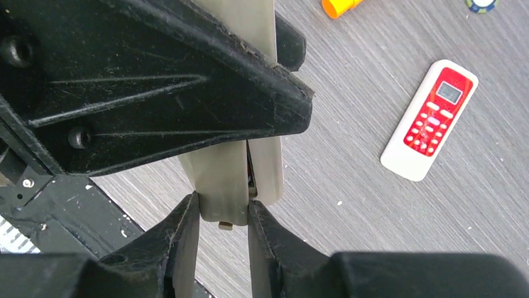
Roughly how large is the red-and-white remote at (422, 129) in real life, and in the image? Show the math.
Actual size ≈ 13.4 cm
Edge pixels: (397, 173), (459, 66)
Apparent size = √((459 - 397)² + (173 - 66)²) = 124 px
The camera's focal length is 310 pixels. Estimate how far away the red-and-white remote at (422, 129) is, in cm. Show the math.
Distance from the camera = focal length · actual size / apparent size = 310 · 13.4 / 124 = 33.5 cm
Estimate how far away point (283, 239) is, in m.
0.09
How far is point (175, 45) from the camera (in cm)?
7.6
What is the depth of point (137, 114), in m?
0.09
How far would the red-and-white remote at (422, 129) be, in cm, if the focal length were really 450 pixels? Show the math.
Distance from the camera = focal length · actual size / apparent size = 450 · 13.4 / 124 = 48.6 cm
